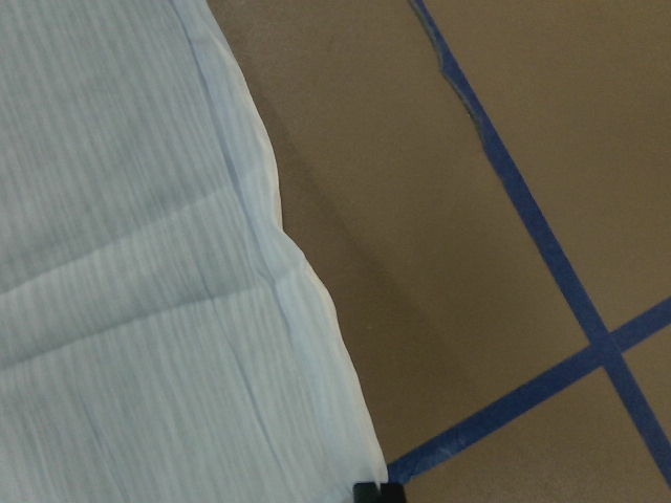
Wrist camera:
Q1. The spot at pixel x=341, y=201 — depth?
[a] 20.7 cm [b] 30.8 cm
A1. a

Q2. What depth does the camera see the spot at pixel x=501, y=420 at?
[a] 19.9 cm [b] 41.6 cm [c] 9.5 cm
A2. a

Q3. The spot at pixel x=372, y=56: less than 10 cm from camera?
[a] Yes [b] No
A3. b

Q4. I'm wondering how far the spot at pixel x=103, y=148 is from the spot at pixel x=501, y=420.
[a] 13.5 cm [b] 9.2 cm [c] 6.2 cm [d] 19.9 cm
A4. d

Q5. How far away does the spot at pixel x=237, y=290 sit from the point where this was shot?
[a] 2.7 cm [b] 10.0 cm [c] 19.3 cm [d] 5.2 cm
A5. c

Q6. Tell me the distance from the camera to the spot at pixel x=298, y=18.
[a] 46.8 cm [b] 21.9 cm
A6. b

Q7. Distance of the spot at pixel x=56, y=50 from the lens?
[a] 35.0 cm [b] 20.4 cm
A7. b

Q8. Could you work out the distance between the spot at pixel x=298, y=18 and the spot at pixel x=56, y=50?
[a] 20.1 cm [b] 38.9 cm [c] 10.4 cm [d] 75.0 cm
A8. c

